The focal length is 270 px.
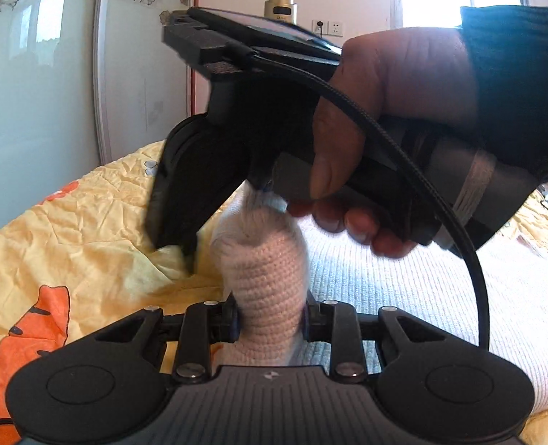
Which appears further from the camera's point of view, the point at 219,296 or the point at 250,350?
the point at 219,296

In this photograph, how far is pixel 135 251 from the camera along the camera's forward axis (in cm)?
23.9

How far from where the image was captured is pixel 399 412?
42 mm

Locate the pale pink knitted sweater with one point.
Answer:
(400, 285)

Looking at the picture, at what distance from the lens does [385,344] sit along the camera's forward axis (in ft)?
0.260

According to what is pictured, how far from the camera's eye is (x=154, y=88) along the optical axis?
3.419ft

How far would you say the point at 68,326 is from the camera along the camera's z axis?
14.8 cm

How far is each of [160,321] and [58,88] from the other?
86.5 centimetres

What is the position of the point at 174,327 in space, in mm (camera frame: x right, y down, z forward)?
(-36, 38, 89)

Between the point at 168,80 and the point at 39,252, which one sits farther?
the point at 168,80

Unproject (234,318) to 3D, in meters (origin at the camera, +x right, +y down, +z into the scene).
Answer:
(-0.016, 0.038, 0.102)

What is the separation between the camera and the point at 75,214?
0.936 feet

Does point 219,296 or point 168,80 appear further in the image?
point 168,80

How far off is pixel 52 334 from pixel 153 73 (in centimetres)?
120.1

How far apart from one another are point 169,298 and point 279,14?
40.59 inches

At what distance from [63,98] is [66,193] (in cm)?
50.9

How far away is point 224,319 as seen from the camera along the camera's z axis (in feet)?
0.325

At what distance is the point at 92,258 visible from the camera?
0.218 meters
